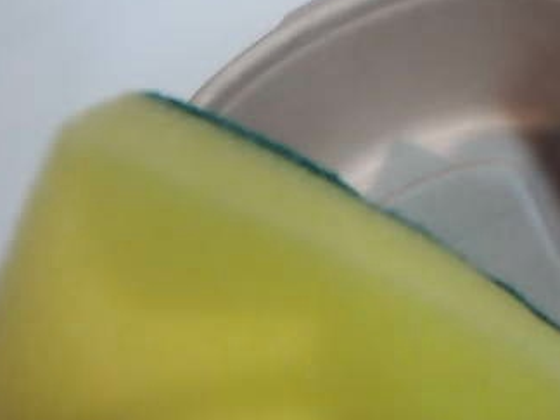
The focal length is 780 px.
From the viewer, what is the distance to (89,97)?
246mm

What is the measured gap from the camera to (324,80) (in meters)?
0.184

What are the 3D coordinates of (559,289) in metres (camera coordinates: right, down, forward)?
(0.069, 0.020, 0.187)

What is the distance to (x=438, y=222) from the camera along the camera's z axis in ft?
0.660

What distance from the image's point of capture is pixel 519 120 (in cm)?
19.6

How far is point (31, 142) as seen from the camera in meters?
0.250

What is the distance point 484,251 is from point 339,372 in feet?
0.387

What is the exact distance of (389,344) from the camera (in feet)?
0.289

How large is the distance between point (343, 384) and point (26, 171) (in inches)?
7.26

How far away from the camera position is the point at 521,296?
18.8cm

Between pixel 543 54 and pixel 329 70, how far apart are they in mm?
49

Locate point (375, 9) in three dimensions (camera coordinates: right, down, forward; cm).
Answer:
(2.1, -4.3, 16.9)

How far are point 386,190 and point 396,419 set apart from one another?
12.5cm

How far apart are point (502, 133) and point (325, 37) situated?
0.187 ft

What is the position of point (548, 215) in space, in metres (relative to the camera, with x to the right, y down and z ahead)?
(0.067, 0.001, 0.191)

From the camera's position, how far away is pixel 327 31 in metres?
0.172

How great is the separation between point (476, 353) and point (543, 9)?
0.322ft

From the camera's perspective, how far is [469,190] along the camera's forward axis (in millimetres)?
200
